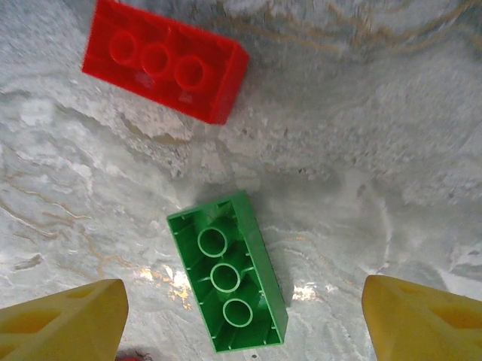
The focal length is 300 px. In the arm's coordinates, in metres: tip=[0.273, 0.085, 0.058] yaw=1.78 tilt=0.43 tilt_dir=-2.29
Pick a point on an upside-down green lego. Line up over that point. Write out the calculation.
Upside-down green lego: pixel (230, 277)
Where the gripper would land: (266, 255)
Error right in the image ≈ -0.016 m
Error up in the image ≈ -0.011 m
Image right, in the arm's axes = (cos(yaw), sin(yaw)) = (cos(1.78), sin(1.78)) = (-0.208, 0.978)
Image up, in the arm's axes = (-sin(yaw), cos(yaw)) = (-0.978, -0.208)
Move = error right · image right + error up · image up = -0.016 · (-0.208, 0.978) + (-0.011) · (-0.978, -0.208) = (0.014, -0.013) m
Goal = tip + move = (0.273, 0.085) + (0.014, -0.013) = (0.287, 0.072) m
Distance to move = √(0.014² + (-0.013)²) = 0.019 m
Already lined up (within 0.02 m)? 0.019 < 0.02, so yes
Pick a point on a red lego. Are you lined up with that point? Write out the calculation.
Red lego: pixel (162, 59)
Where the gripper would land: (266, 255)
Error right in the image ≈ -0.039 m
Error up in the image ≈ 0.082 m
Image right, in the arm's axes = (cos(yaw), sin(yaw)) = (cos(1.78), sin(1.78)) = (-0.208, 0.978)
Image up, in the arm's axes = (-sin(yaw), cos(yaw)) = (-0.978, -0.208)
Move = error right · image right + error up · image up = -0.039 · (-0.208, 0.978) + 0.082 · (-0.978, -0.208) = (-0.072, -0.055) m
Goal = tip + move = (0.273, 0.085) + (-0.072, -0.055) = (0.201, 0.030) m
Distance to move = √((-0.072)² + (-0.055)²) = 0.091 m
Lined up (within 0.02 m)? 0.091 ≥ 0.02, so no
